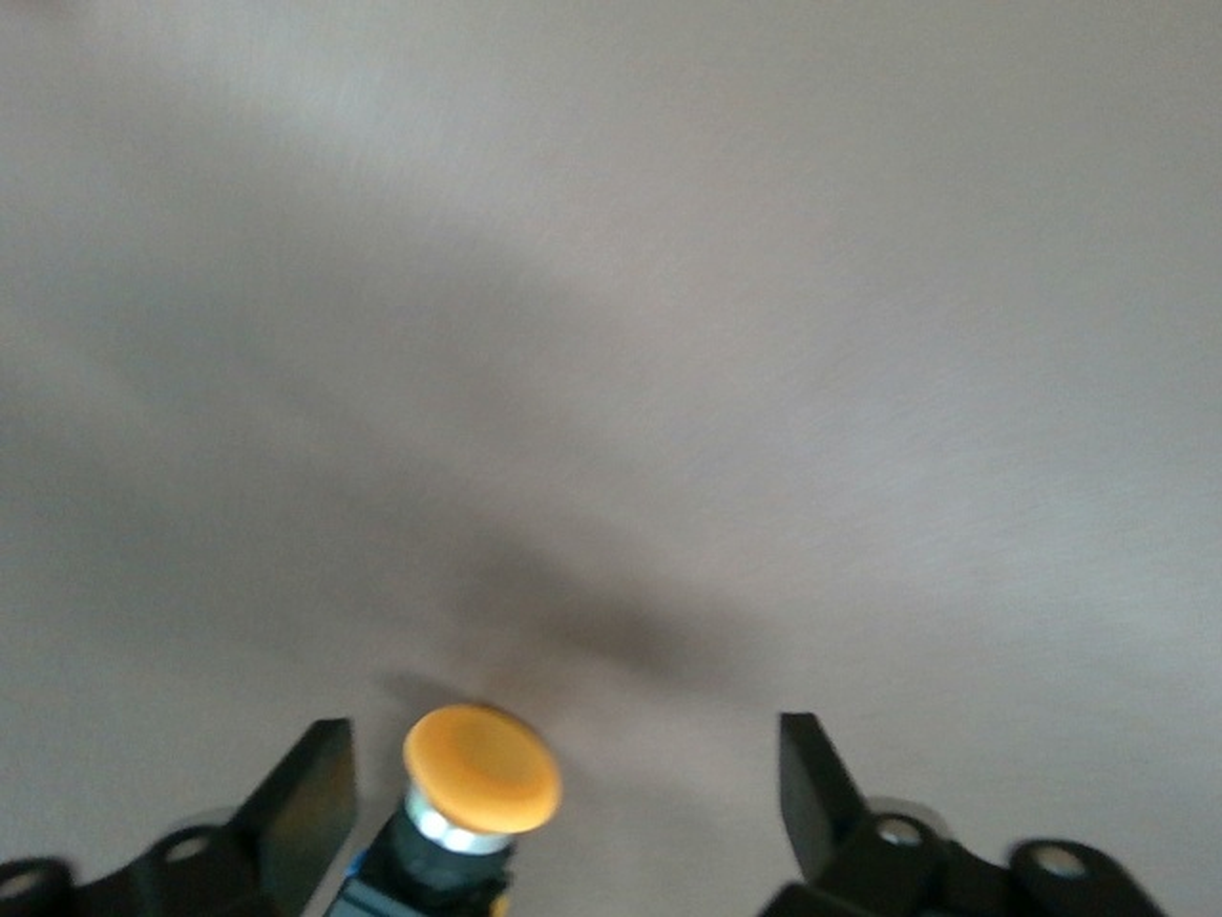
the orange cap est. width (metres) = 0.037
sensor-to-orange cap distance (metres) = 0.178
